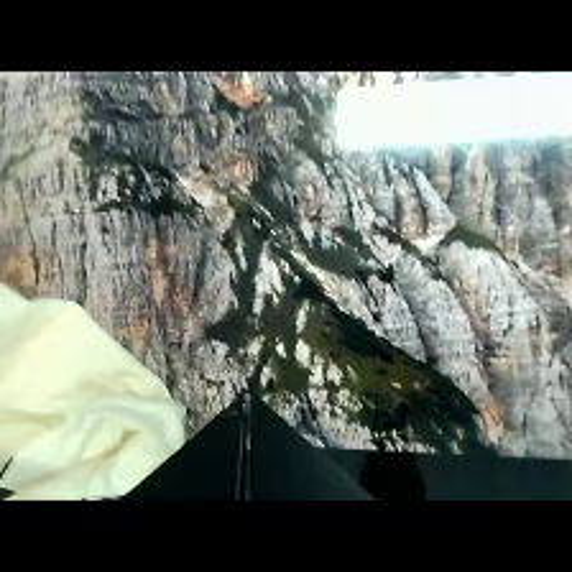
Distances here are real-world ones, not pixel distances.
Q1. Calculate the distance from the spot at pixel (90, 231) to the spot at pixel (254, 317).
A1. 15.3 cm

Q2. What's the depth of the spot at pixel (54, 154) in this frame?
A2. 48.0 cm

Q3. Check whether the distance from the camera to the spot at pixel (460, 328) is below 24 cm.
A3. no

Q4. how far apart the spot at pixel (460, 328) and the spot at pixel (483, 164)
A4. 11.7 cm

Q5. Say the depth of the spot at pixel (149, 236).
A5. 47.2 cm

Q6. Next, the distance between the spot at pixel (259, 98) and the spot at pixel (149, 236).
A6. 13.6 cm

